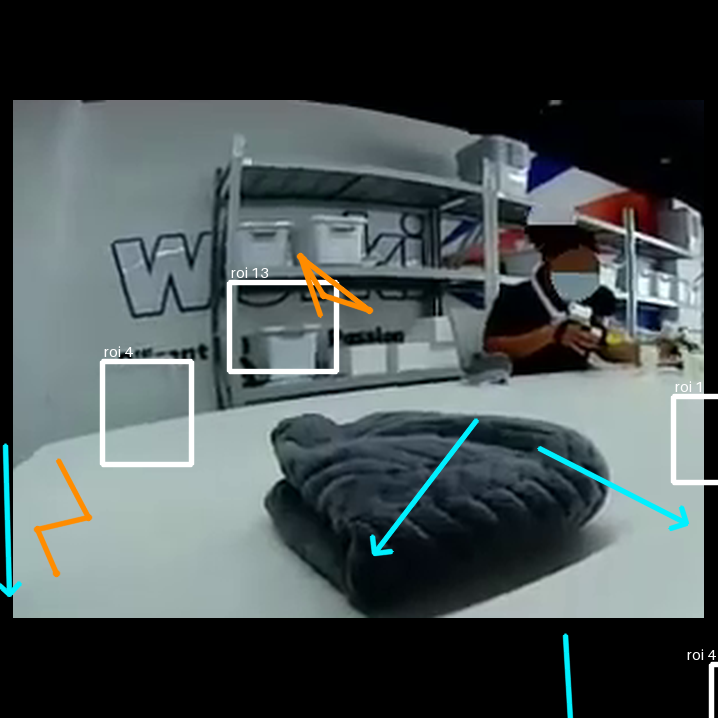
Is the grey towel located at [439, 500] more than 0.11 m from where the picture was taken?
yes
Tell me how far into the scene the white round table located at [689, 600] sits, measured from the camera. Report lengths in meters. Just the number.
0.168
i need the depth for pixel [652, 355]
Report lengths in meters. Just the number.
1.469
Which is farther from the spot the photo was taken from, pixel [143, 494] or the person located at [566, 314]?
person located at [566, 314]
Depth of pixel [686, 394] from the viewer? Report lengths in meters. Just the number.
0.955
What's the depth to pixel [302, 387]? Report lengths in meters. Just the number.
2.570
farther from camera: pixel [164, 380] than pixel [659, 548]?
yes
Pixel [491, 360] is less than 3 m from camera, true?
yes
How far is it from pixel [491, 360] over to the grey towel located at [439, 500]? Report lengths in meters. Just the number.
1.139
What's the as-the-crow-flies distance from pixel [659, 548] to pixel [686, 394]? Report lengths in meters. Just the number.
0.940
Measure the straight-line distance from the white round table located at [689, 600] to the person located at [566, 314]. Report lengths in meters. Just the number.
1.573
